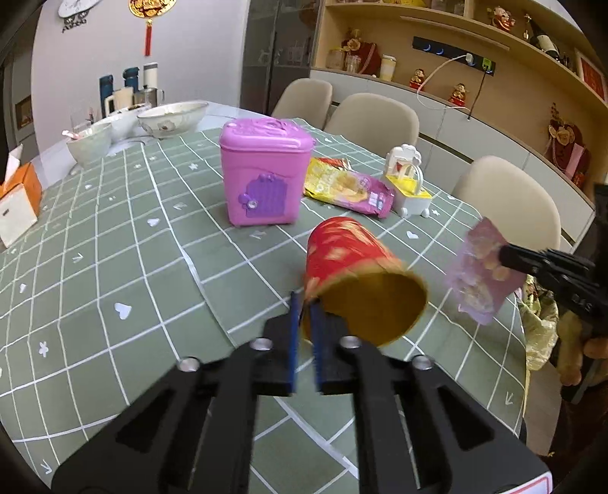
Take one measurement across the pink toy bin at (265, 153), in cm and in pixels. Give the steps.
Real size ~ 7.1 cm
Edge pixels: (223, 173), (307, 168)
Size in the image = sqrt((307 - 223)**2 + (173 - 168)**2) = 84 px
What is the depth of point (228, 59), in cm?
143.5
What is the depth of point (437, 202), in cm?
33.7
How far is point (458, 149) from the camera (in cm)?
77.4
